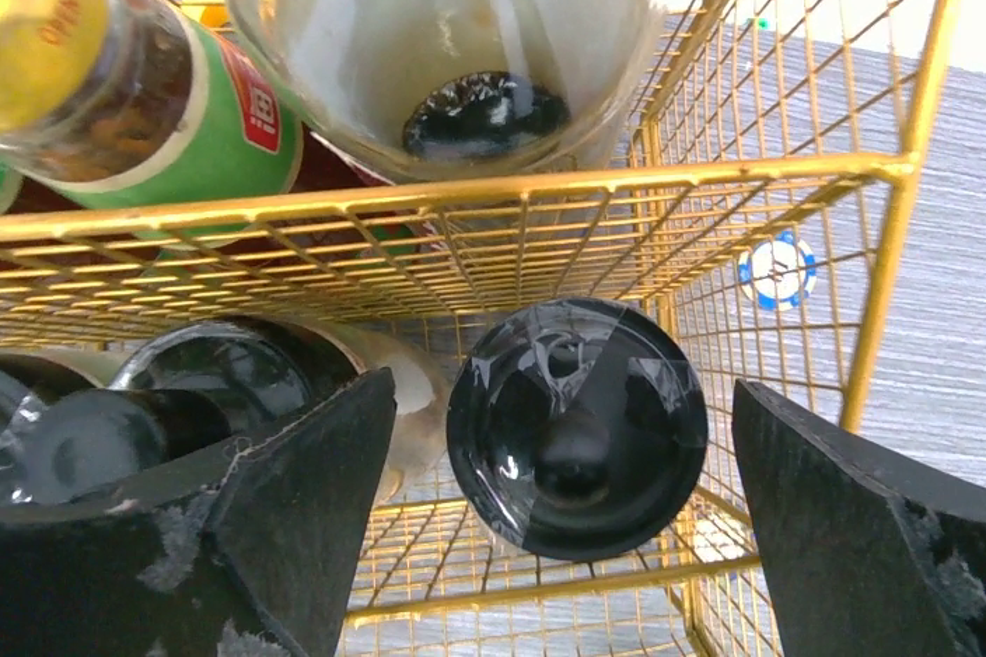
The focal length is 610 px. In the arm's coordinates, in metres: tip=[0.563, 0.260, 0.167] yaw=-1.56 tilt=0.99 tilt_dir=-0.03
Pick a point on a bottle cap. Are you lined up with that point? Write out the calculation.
Bottle cap: at (38, 20)
Spot straight below the gripper: (559, 391)
Error right in the picture ≈ -0.061 m
Error up in the picture ≈ 0.040 m
Picture right, in the arm's axes = (cos(yaw), sin(yaw)) = (cos(-1.56), sin(-1.56)) = (0.011, -1.000)
Picture up, in the arm's axes = (-sin(yaw), cos(yaw)) = (1.000, 0.011)
Move = error right × picture right + error up × picture up = -0.061 × (0.011, -1.000) + 0.040 × (1.000, 0.011) = (0.039, 0.061) m
New position = tip + move = (0.563, 0.260) + (0.039, 0.061) = (0.602, 0.321) m
Distance to move = √(0.039² + 0.061²) = 0.072 m
Lined up (within 0.02 m)? 0.072 ≥ 0.02, so no
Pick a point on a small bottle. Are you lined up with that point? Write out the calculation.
Small bottle: at (21, 380)
Spot straight below the gripper: (559, 391)
Error right in the picture ≈ -0.121 m
Error up in the picture ≈ 0.001 m
Picture right, in the arm's axes = (cos(yaw), sin(yaw)) = (cos(-1.56), sin(-1.56)) = (0.011, -1.000)
Picture up, in the arm's axes = (-sin(yaw), cos(yaw)) = (1.000, 0.011)
Move = error right × picture right + error up × picture up = -0.121 × (0.011, -1.000) + 0.001 × (1.000, 0.011) = (0.000, 0.121) m
New position = tip + move = (0.563, 0.260) + (0.000, 0.121) = (0.563, 0.381) m
Distance to move = √(0.000² + 0.121²) = 0.121 m
Lined up (within 0.02 m)? 0.121 ≥ 0.02, so no
